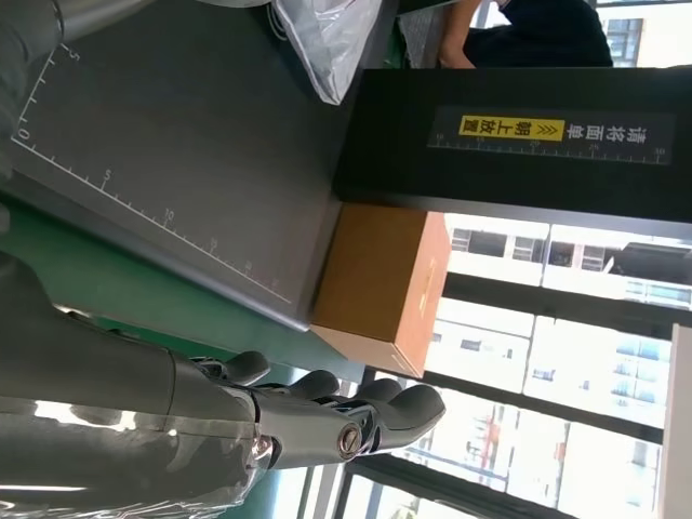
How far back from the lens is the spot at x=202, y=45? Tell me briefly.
Its depth is about 274 millimeters.
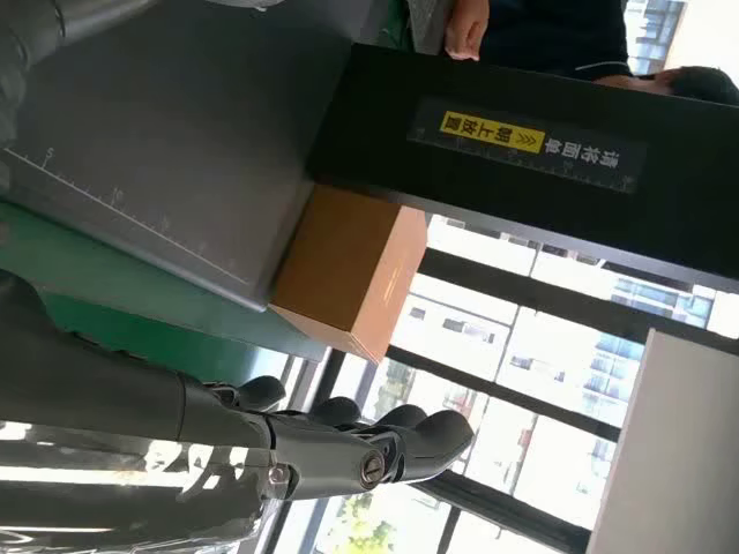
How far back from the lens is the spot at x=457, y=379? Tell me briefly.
Its depth is about 3066 millimeters.
